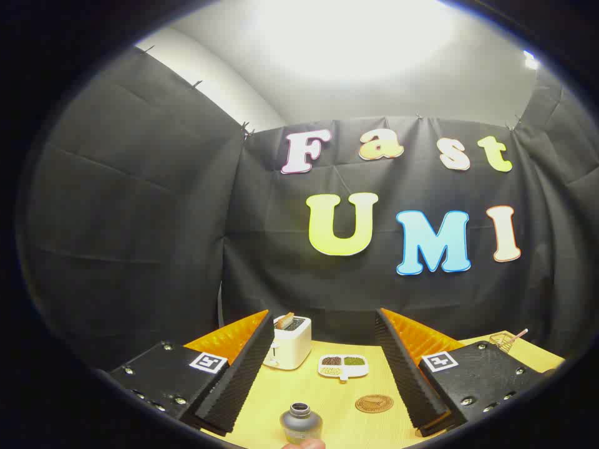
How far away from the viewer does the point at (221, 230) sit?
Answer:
about 1028 millimetres
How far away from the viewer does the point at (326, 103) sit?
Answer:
about 2110 millimetres
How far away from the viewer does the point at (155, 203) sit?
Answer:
about 726 millimetres
